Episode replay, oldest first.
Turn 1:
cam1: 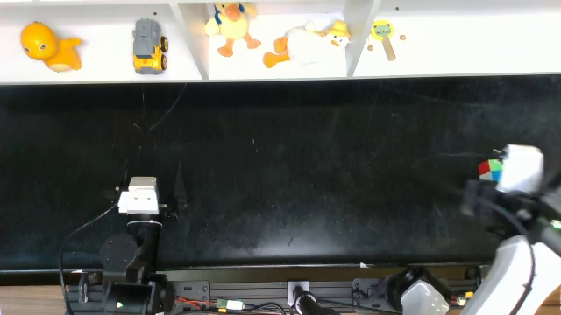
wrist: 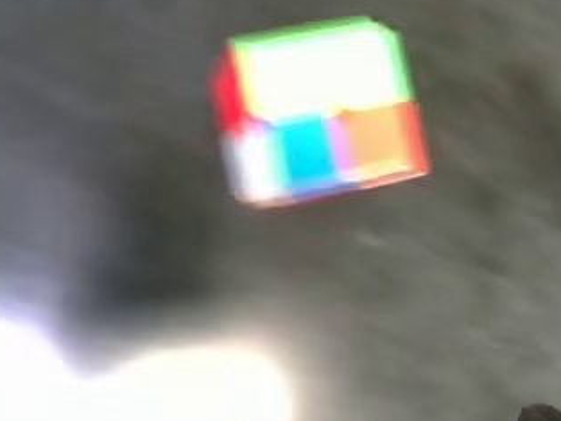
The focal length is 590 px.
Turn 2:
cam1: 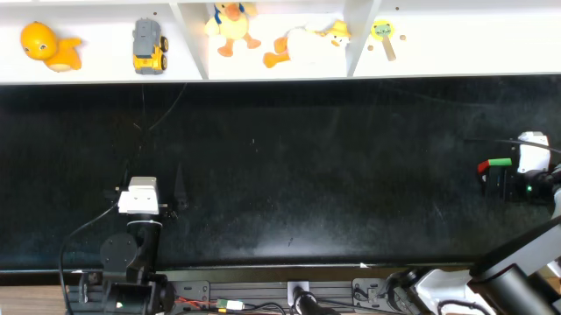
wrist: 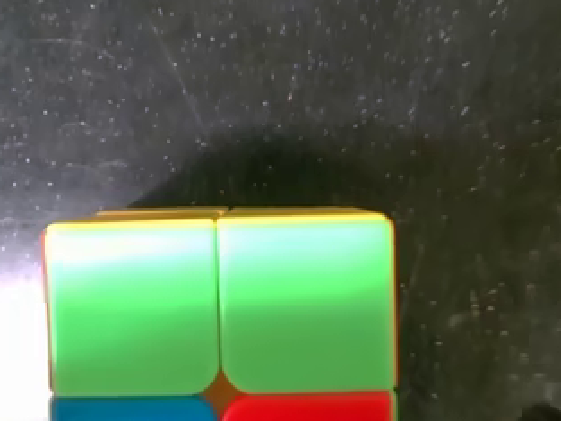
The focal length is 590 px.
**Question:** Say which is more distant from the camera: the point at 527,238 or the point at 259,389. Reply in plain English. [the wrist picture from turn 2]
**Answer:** The point at 527,238 is the more distant one.

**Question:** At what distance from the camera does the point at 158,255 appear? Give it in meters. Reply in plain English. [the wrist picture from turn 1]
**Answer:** 0.223 meters.

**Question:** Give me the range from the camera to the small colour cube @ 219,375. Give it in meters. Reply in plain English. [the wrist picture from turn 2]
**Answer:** The depth is 0.089 meters.

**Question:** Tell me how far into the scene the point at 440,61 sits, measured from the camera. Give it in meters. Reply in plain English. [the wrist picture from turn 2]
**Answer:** Depth: 0.136 meters.

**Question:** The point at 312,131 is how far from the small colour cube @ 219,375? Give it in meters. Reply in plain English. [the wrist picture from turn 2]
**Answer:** About 0.065 meters.

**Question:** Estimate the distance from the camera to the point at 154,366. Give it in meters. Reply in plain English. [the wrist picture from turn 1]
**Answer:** The camera is 0.222 meters from the point at 154,366.

